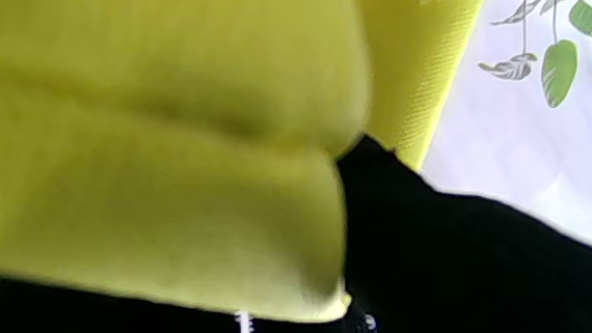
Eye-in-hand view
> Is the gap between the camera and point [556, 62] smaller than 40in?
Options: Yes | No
Yes
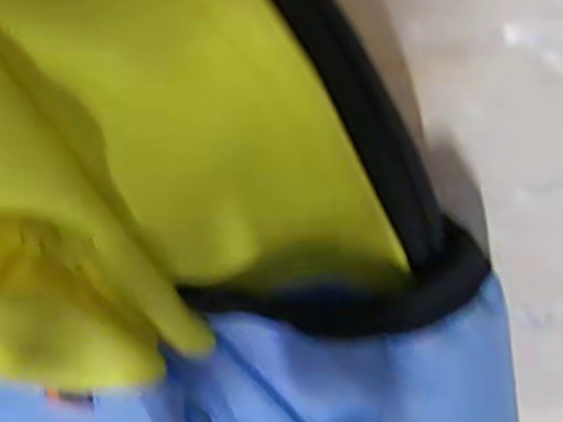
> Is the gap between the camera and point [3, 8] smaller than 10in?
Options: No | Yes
Yes
